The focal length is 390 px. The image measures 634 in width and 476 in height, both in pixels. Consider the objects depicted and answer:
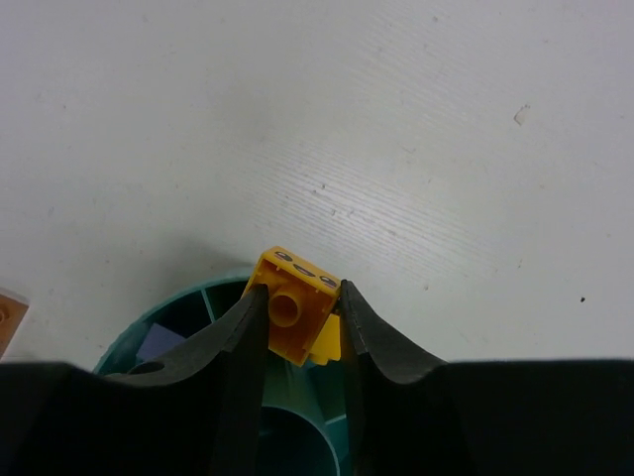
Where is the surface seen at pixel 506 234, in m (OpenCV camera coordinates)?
(0.138, -0.005, 0.287)

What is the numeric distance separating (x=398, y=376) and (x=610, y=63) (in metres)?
0.370

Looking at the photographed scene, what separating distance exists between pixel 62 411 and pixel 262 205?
22.8 cm

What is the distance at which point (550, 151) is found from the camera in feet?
0.956

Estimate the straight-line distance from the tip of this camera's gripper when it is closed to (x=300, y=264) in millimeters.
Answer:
13

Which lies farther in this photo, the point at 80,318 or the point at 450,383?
the point at 80,318

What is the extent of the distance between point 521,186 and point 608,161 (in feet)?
0.258

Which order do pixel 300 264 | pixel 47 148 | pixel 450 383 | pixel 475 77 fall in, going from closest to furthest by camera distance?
1. pixel 450 383
2. pixel 300 264
3. pixel 47 148
4. pixel 475 77

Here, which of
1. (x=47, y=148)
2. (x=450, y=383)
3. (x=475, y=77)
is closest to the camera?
(x=450, y=383)

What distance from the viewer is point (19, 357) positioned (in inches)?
9.26

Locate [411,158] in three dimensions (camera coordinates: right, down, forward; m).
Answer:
(0.065, -0.058, 0.273)

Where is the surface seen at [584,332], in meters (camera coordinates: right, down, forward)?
(0.205, 0.071, 0.299)

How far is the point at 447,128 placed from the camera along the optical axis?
0.277 meters

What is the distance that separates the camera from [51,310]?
0.238 metres

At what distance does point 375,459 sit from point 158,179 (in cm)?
22.4

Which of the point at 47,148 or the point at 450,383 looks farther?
the point at 47,148

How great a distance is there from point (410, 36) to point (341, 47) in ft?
0.168

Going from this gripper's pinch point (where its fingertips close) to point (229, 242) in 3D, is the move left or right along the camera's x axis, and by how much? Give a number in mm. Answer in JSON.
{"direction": "left", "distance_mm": 53}

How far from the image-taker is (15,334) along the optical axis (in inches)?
9.23

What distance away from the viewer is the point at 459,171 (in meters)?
0.280

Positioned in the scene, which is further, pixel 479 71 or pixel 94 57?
pixel 479 71

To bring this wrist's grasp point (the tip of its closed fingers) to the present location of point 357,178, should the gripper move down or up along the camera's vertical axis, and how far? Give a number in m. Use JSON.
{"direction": "up", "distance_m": 0.062}

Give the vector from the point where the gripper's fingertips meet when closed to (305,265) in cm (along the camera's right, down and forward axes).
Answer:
(0.0, -0.9, 1.0)

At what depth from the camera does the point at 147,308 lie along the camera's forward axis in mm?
247

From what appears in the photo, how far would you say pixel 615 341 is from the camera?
0.304 meters

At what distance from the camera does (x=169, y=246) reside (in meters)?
0.248

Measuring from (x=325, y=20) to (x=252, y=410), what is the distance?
25.3 cm
